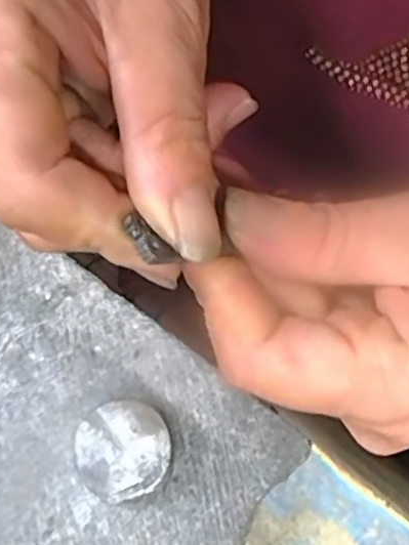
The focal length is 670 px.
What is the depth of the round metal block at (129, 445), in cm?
24.3
